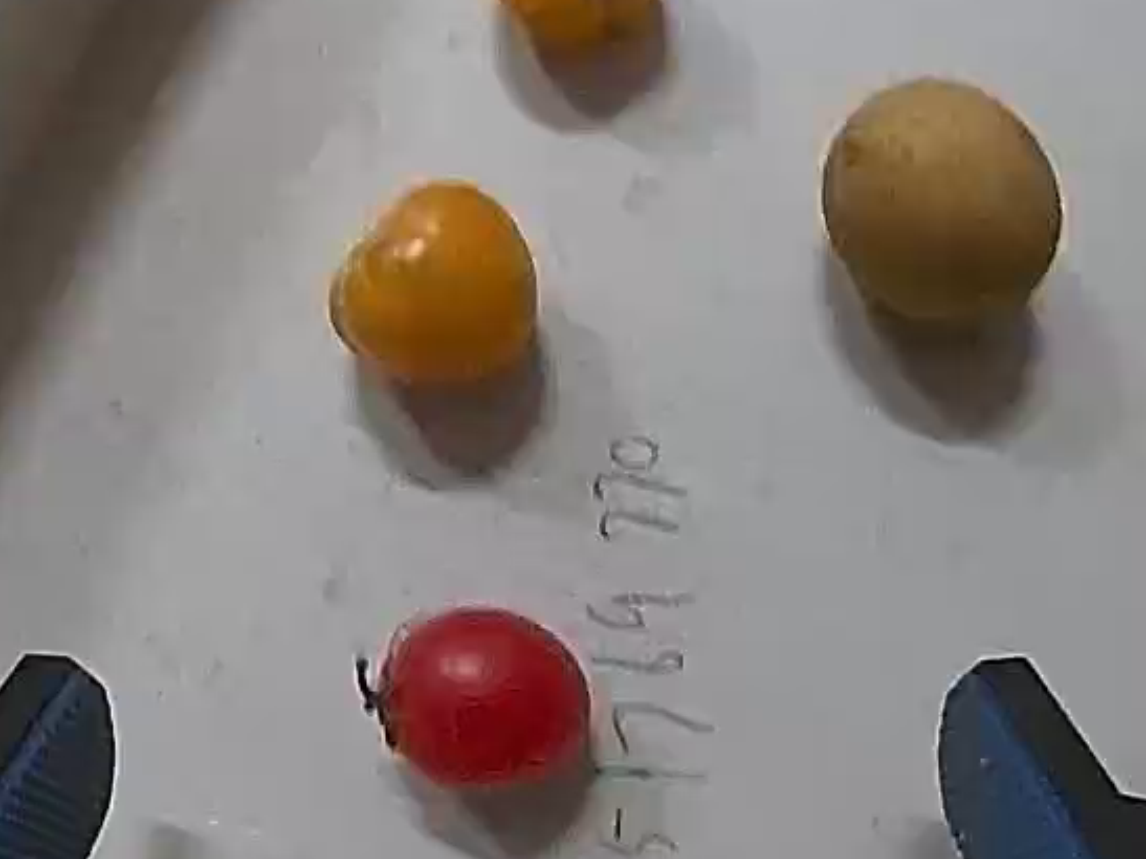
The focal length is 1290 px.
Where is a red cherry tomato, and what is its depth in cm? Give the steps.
Location: (482, 694)
Opposite edges: (376, 698), (591, 698)
Apparent size = 591 - 376 = 215 px
Real size ≈ 2.2 cm
Depth = focal length · real size / apparent size = 1290 · 2.2 / 215 = 13.2 cm
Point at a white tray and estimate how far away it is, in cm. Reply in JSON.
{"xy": [931, 577], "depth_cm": 14.3}
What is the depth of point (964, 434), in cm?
14.6
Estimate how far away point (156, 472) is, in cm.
14.6
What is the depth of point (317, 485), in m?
0.145
